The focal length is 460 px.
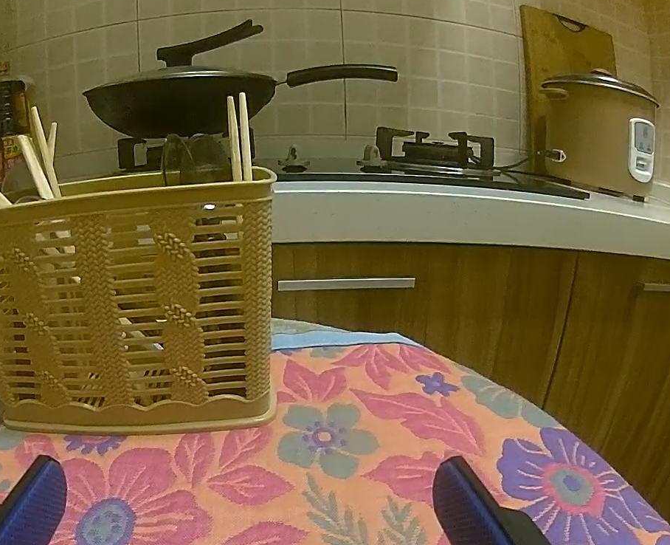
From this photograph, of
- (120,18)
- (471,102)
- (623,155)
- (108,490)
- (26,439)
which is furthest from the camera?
(471,102)

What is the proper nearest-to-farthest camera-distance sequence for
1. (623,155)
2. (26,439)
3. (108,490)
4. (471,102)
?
(108,490) < (26,439) < (623,155) < (471,102)

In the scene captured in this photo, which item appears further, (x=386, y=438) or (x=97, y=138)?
(x=97, y=138)

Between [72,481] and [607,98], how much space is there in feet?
3.220

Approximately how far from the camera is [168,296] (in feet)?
0.731

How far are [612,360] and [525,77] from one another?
757 mm

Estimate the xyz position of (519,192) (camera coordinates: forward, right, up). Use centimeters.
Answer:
(55.8, 24.3, 11.0)

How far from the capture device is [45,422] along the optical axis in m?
0.230

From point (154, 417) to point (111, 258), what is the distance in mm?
100

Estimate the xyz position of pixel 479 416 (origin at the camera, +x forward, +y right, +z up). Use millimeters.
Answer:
(280, 98, -91)

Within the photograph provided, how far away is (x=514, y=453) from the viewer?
0.244 meters

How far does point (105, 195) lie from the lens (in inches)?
7.75

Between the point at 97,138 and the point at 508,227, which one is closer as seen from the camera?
the point at 508,227

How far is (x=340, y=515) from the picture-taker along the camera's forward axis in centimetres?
19.7

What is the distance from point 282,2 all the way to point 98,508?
1012 millimetres

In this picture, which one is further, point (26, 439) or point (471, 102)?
point (471, 102)

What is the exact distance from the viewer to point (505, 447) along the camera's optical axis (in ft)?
0.817

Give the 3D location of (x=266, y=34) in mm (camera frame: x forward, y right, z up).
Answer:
(903, -127, 533)

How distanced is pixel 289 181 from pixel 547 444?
1.214ft

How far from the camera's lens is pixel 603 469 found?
0.228 metres

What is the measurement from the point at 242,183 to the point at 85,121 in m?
0.894

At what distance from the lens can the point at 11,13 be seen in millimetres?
755

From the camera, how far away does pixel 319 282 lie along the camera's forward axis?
0.459 metres
